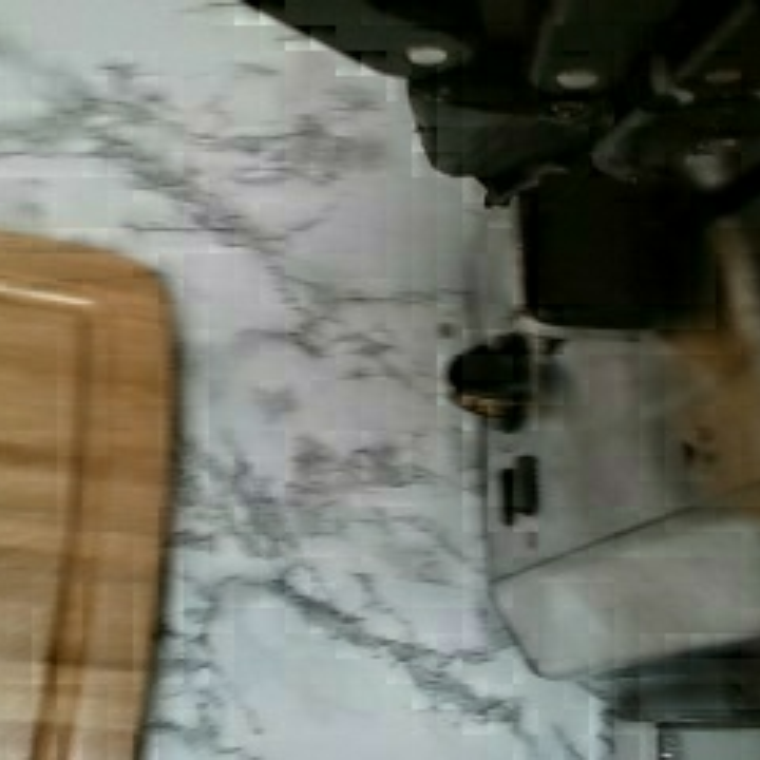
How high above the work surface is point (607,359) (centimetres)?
11.2 centimetres.
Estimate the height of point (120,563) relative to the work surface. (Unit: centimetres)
1.9 centimetres.
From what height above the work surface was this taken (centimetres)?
30.5 centimetres.
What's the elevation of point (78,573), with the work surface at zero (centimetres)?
1.8 centimetres.
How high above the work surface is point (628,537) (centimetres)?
11.2 centimetres.
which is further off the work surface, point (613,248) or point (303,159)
Point (613,248).
